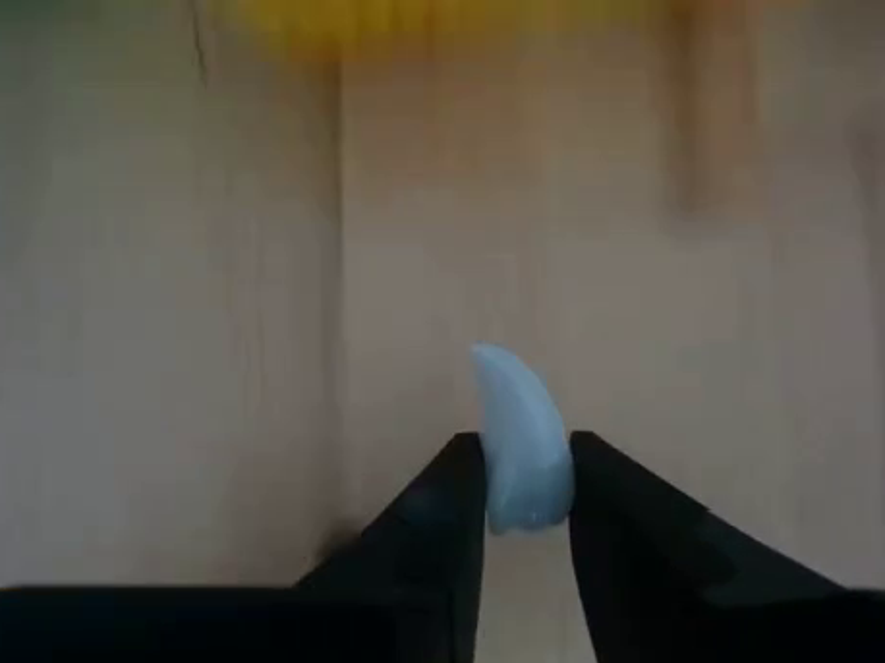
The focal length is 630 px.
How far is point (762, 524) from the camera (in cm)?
12.9
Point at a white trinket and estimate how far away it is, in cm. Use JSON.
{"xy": [516, 435], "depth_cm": 10.8}
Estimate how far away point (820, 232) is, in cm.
13.6
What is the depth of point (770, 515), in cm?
12.9
